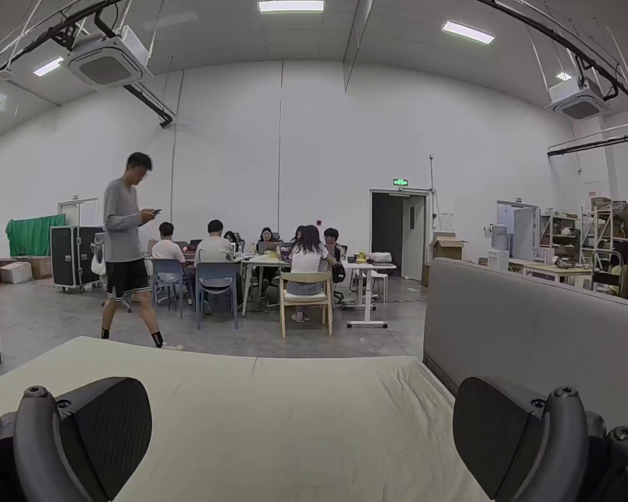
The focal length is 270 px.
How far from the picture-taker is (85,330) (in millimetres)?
2361

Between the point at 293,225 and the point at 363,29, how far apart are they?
13.949 feet

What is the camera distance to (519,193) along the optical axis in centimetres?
640.6

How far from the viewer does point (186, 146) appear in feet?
18.835

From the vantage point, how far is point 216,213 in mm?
5887

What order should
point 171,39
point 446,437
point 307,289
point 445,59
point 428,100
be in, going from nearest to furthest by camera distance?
point 446,437
point 307,289
point 171,39
point 445,59
point 428,100

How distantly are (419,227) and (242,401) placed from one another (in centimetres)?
643.5

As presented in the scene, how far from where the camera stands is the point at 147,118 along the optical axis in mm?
5596

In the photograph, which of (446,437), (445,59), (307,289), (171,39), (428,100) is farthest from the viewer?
(428,100)

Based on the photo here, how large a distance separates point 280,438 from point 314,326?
257.3 centimetres

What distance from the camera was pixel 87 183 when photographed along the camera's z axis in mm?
5554

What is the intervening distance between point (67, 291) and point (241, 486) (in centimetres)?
596.7

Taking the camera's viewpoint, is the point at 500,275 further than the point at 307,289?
No

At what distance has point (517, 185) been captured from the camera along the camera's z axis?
6377 millimetres

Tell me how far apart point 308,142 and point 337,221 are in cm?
194.3

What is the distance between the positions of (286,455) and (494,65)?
8244 mm

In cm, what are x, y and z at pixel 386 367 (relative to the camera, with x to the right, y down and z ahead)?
(34.2, 54.6, 117.4)

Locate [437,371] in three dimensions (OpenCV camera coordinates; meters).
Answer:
(0.560, 0.539, 1.068)

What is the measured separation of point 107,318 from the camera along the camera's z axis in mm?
1975

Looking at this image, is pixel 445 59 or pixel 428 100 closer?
pixel 445 59

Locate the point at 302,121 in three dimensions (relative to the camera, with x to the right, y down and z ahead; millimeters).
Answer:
(-245, -3035, 5894)

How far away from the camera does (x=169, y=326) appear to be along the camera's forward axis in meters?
2.914

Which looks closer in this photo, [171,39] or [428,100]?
[171,39]
